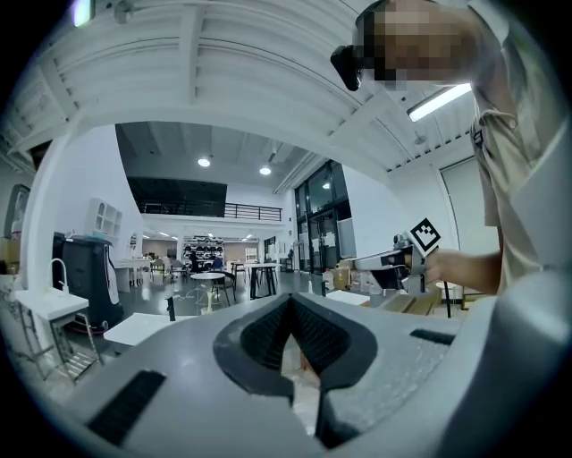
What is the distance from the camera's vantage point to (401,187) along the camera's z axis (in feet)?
7.981

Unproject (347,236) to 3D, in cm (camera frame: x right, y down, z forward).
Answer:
(200.8, 31.5, 427.5)

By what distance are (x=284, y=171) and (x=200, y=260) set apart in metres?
6.482

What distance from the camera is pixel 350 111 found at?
51.91 inches

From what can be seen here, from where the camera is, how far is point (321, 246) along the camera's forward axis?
528.4cm

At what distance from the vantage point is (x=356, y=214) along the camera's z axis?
358.4 cm

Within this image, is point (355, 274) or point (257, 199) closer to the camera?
point (355, 274)

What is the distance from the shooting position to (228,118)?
1.147 meters

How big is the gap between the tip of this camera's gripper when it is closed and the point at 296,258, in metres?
6.730

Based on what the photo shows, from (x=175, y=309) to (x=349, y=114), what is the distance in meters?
4.050

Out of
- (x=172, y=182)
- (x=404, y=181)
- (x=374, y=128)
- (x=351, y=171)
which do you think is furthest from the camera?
(x=172, y=182)

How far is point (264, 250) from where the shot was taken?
8898 millimetres

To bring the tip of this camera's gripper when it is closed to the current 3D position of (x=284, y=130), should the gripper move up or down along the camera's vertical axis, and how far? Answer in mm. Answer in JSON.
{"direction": "up", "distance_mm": 1207}

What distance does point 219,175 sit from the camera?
6600mm

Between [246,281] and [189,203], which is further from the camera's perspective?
[189,203]

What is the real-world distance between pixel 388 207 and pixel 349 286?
2.131 m

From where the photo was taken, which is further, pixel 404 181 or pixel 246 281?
pixel 246 281

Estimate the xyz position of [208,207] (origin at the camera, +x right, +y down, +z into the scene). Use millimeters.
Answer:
(-4220, -1085, 6643)

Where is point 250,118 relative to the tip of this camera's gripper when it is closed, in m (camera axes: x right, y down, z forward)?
(-0.401, -1.232, 1.093)

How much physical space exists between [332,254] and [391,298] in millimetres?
2825

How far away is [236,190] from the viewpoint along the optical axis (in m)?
7.123

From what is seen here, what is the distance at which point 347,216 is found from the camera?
4408 mm

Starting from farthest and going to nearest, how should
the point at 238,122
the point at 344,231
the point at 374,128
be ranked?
1. the point at 344,231
2. the point at 374,128
3. the point at 238,122

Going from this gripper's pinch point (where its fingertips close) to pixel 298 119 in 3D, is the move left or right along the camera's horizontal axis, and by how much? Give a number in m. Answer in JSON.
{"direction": "right", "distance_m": 0.135}

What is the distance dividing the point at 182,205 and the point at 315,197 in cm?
683.6

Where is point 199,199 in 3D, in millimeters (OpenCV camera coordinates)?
(-4987, -1612, 6857)

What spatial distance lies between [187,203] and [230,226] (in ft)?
9.196
